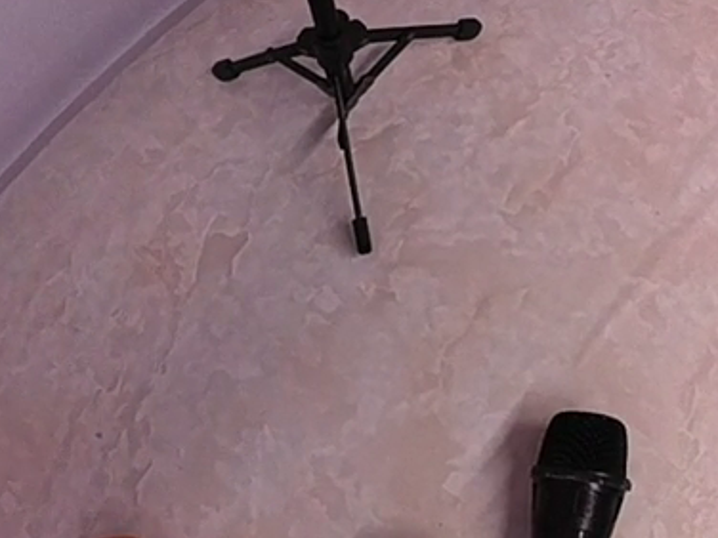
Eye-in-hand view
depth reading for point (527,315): 37.3 cm
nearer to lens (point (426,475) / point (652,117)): Point (426,475)
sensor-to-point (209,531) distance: 35.4 cm
